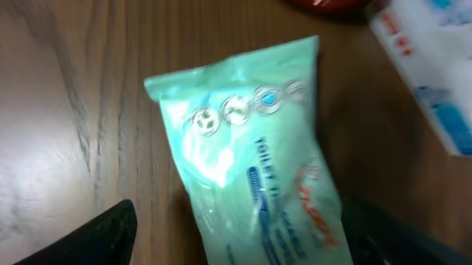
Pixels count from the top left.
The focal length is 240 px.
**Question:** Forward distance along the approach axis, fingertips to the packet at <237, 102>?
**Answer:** About 1.4 in.

